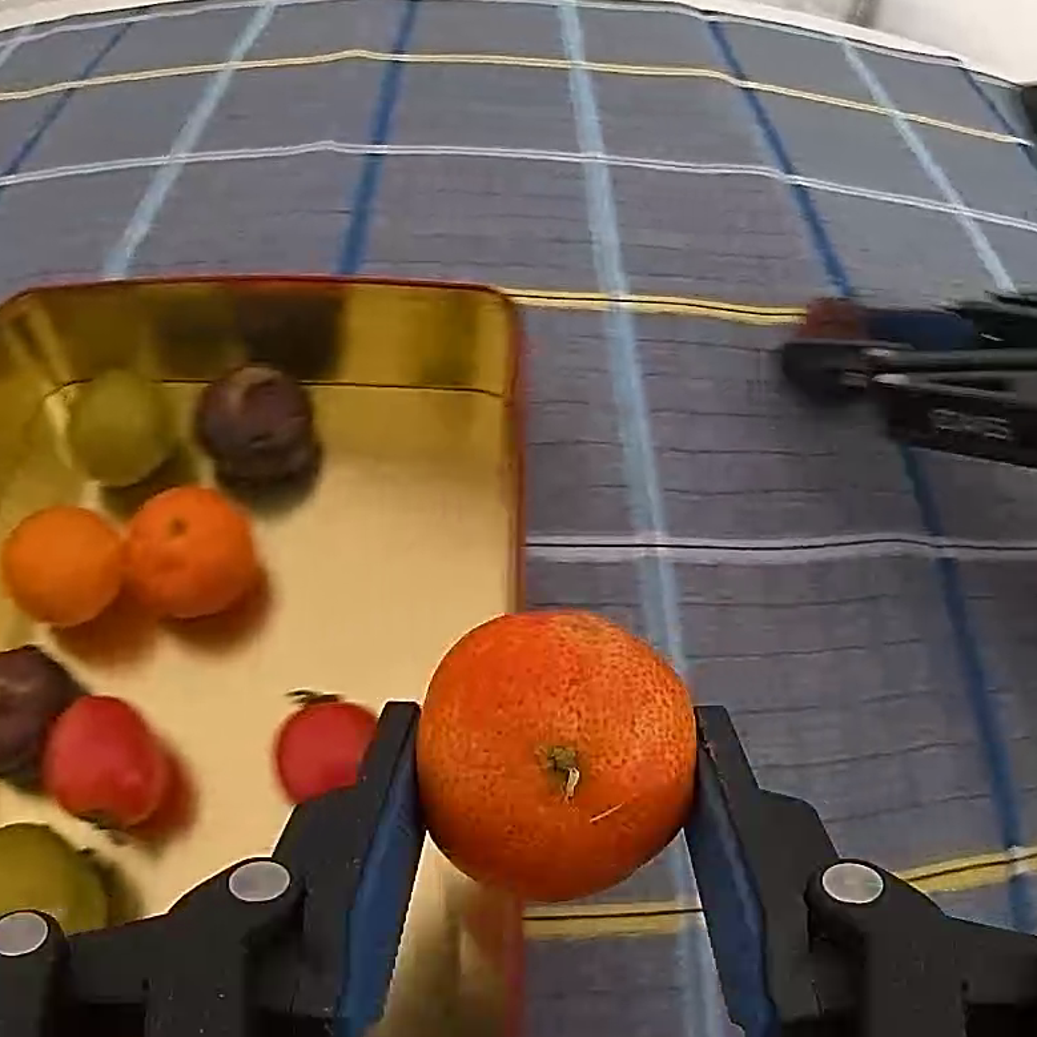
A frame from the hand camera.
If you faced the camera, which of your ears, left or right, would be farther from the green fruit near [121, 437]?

left

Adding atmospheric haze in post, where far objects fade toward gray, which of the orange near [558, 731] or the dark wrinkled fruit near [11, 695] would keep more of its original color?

the orange

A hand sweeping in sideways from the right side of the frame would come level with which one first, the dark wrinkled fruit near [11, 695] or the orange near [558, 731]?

the orange

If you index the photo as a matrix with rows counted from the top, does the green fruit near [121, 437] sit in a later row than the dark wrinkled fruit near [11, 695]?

no

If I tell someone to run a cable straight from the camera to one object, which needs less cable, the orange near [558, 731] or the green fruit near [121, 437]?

the orange

